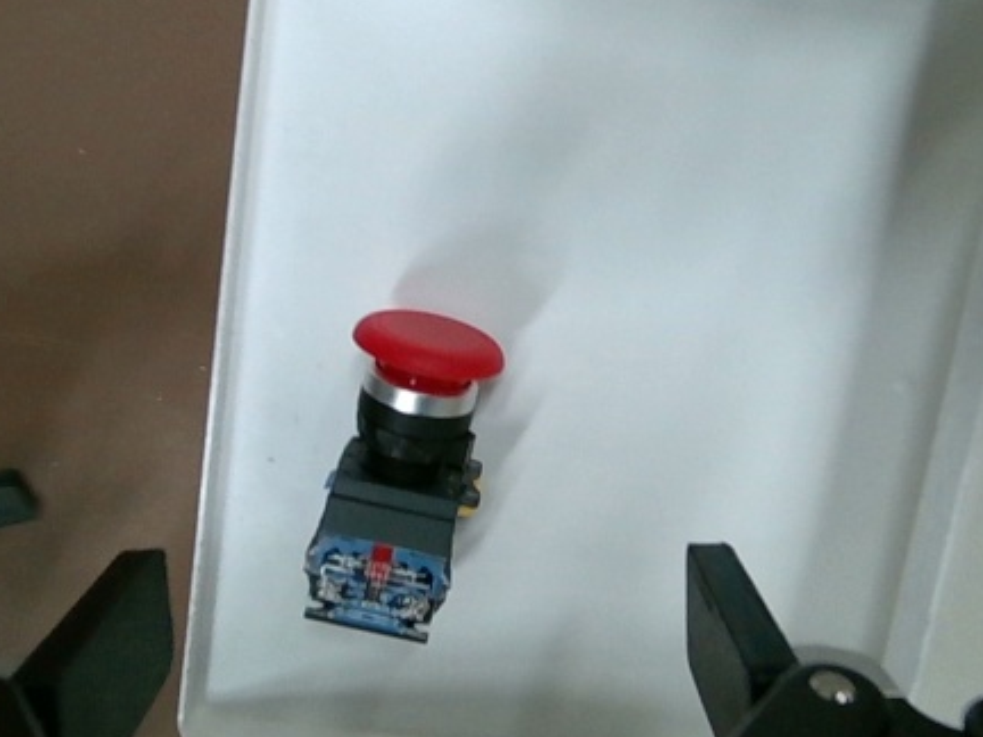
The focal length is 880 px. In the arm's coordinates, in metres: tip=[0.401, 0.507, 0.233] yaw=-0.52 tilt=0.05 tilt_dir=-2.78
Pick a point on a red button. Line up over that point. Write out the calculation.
Red button: pixel (431, 353)
Spot straight below the gripper: (446, 450)
Error right in the picture ≈ -0.003 m
Error up in the picture ≈ 0.026 m
Picture right, in the arm's axes = (cos(yaw), sin(yaw)) = (cos(-0.52), sin(-0.52)) = (0.868, -0.497)
Picture up, in the arm's axes = (-sin(yaw), cos(yaw)) = (0.497, 0.868)
Move = error right · picture right + error up · picture up = -0.003 · (0.868, -0.497) + 0.026 · (0.497, 0.868) = (0.010, 0.024) m
New position = tip + move = (0.401, 0.507) + (0.010, 0.024) = (0.411, 0.531) m
Distance to move = √(0.010² + 0.024²) = 0.026 m
Lined up already (within 0.02 m)? 0.026 ≥ 0.02, so no
